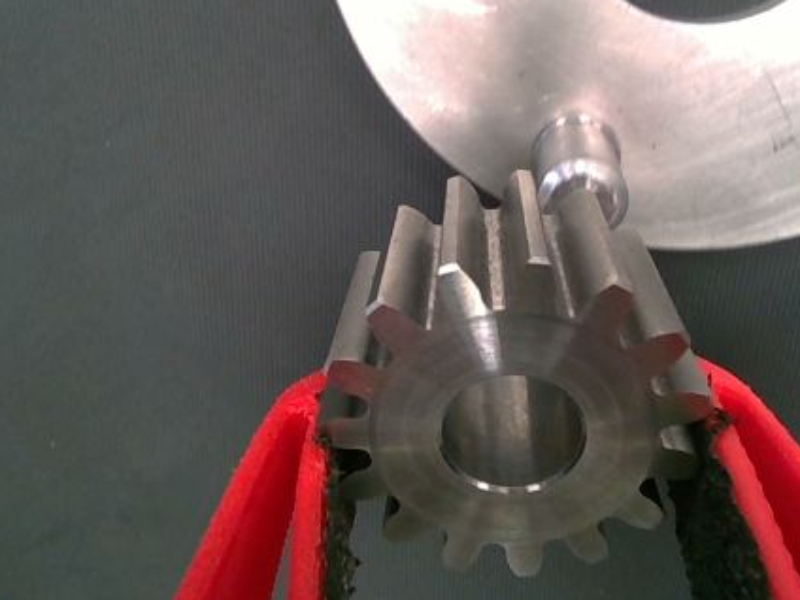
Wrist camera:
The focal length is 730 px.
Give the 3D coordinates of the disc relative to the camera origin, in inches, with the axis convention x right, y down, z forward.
(2.4, -0.6, 5.2)
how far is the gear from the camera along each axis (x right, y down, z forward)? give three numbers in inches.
(0.3, 0.7, 2.9)
